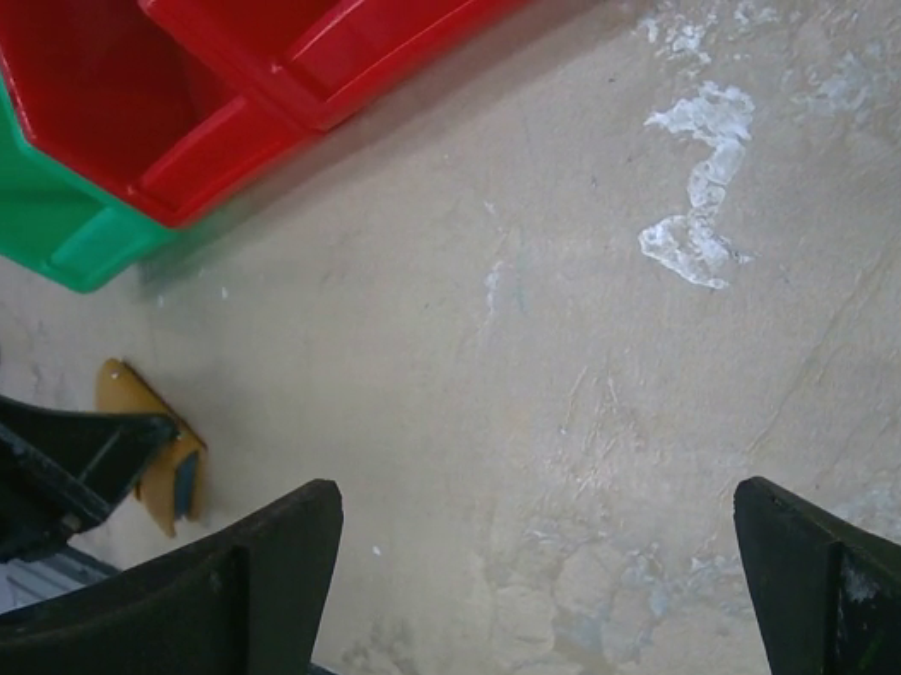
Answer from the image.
From the look of it, the green bin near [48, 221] is 358 mm from the camera.
The arm's lateral step to align the jaws with the green bin is 265 mm to the left.
